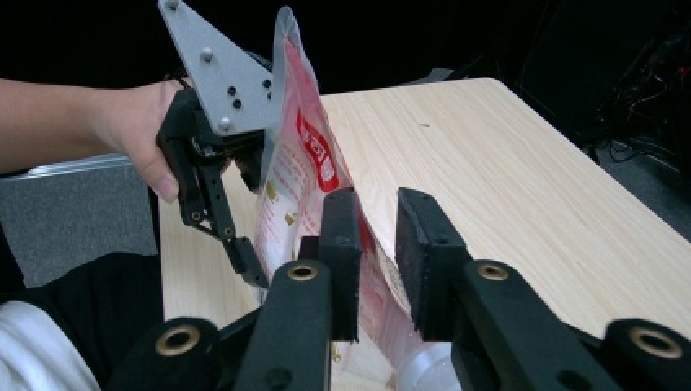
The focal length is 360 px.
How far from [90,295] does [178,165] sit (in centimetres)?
26.7

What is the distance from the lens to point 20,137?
28.5 cm

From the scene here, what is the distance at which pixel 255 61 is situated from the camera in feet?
0.645

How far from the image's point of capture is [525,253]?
1.308 feet

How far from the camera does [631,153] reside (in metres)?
1.597

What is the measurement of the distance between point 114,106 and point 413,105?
43.3 cm

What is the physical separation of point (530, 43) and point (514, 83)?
166mm

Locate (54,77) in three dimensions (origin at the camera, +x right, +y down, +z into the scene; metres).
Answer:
(-0.852, -0.346, 1.032)

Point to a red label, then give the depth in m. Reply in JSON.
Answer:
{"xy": [316, 150], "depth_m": 0.147}

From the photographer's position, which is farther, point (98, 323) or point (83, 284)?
point (83, 284)

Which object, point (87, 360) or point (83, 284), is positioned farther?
point (83, 284)

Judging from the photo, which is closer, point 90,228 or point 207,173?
point 207,173

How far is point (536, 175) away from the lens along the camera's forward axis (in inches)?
19.38

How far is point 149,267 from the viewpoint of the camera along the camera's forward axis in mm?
423

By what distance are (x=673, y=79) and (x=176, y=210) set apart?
1999 mm

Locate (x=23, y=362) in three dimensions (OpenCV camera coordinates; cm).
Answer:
(-26.9, 14.0, 29.6)

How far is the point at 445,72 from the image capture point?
5.382ft

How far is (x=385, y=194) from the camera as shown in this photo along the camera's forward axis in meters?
0.438
